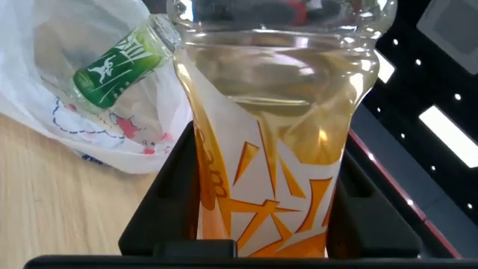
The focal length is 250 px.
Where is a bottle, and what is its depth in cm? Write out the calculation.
Location: (142, 52)
Opposite edges: (111, 49), (135, 81)
Span in the image = √((135 − 111)² + (81 − 49)²) = 40 px
Actual span ≈ 5.7 cm
Distance from the camera = focal length × actual span / span in the image = 250 × 5.7 / 40 = 35.6 cm
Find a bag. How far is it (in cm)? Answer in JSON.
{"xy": [58, 33], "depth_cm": 37.7}
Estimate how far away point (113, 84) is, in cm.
36.5
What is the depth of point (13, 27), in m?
0.274
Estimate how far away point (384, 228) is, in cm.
7.0
